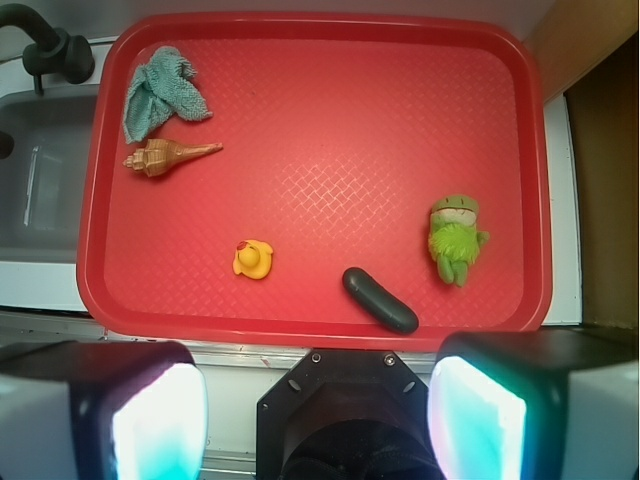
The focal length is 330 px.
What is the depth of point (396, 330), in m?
0.266
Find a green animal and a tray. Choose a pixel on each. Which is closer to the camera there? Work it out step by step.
Green animal: at (455, 238), depth: about 26.1 cm
Tray: at (321, 61), depth: about 31.4 cm
Comparison: 26.1 < 31.4
Answer: green animal
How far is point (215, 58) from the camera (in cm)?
31.6
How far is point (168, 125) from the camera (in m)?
0.309
